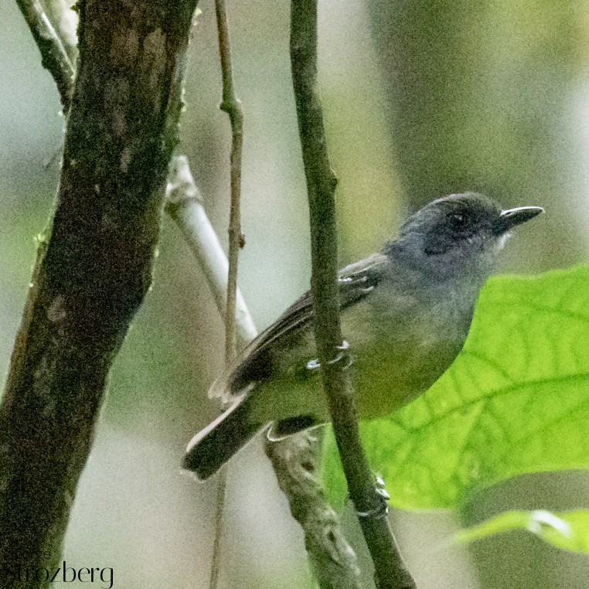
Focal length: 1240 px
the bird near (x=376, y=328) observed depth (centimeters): 29.2
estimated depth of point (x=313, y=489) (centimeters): 29.3
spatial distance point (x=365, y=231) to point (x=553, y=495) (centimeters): 12.3
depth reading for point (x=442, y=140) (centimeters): 36.7
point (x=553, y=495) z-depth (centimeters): 39.5
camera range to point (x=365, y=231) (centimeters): 32.5
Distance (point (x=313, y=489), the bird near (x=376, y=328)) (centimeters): 4.1
